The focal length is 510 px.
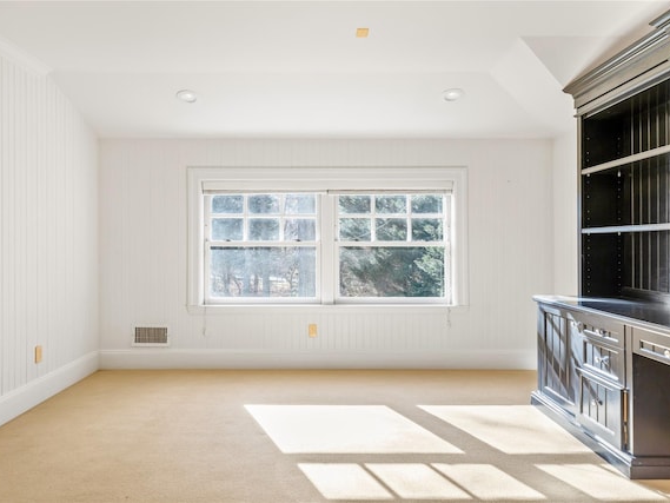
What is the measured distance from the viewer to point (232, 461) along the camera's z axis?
2698mm

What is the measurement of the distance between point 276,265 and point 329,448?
235 centimetres

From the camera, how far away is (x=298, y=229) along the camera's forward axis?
4918 mm

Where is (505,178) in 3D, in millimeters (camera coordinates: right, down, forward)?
(1611, -689, 4795)

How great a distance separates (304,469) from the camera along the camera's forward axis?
2.60 m

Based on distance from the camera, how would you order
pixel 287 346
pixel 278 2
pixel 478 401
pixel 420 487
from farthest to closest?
pixel 287 346, pixel 478 401, pixel 278 2, pixel 420 487

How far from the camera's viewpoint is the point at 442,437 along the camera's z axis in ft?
9.97

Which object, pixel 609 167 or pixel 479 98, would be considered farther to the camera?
pixel 479 98

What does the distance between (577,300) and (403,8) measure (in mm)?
2107

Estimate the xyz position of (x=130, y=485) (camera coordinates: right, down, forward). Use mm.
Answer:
(-980, 1121, 2408)

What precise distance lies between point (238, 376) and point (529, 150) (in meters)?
3.40

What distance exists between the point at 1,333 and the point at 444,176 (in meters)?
3.77

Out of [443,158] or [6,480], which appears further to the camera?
[443,158]

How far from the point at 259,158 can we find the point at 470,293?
2.37 metres

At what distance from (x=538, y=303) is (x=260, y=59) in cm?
260

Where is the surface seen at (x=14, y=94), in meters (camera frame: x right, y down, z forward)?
(-2.19, -1.07, 3.43)

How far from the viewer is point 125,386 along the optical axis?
413 centimetres

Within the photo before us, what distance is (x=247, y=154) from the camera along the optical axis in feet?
15.7

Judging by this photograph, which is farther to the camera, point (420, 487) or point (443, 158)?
point (443, 158)

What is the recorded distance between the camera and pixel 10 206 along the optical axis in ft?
11.0

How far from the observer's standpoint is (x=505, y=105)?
4.28 m

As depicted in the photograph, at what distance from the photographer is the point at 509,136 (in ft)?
15.5

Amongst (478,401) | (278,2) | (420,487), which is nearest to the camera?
(420,487)
